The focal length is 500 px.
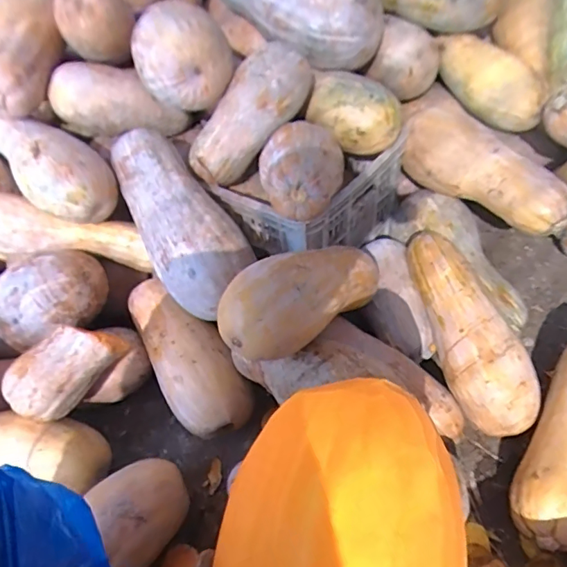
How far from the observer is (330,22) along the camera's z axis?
898mm

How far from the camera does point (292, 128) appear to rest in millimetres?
819

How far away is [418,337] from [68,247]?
614 millimetres

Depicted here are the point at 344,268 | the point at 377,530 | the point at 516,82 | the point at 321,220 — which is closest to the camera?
the point at 377,530

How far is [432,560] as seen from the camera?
0.322 metres

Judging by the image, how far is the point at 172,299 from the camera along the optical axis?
2.670 ft

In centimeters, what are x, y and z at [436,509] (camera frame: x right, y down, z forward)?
(10.3, 15.1, 33.4)

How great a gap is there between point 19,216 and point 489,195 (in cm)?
81.1

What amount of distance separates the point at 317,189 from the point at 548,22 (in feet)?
2.332

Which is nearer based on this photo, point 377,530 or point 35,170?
point 377,530

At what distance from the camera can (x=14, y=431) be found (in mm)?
739

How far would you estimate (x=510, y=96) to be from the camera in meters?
0.923

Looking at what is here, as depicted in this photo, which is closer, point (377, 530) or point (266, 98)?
point (377, 530)

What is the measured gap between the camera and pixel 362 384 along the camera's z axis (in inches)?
15.90

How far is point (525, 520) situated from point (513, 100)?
2.346 ft

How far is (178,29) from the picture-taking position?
2.561ft

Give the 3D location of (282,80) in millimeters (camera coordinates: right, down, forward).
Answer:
(-2, -338, 826)

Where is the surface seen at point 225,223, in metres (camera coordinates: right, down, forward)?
(-0.092, -0.095, 0.790)

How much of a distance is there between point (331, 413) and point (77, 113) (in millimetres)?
723

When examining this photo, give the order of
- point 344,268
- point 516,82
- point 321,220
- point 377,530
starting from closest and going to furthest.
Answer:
point 377,530, point 344,268, point 321,220, point 516,82

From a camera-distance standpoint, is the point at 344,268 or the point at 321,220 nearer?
the point at 344,268

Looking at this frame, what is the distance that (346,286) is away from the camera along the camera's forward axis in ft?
2.432

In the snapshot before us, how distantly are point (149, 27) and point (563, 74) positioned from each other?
2.686 ft
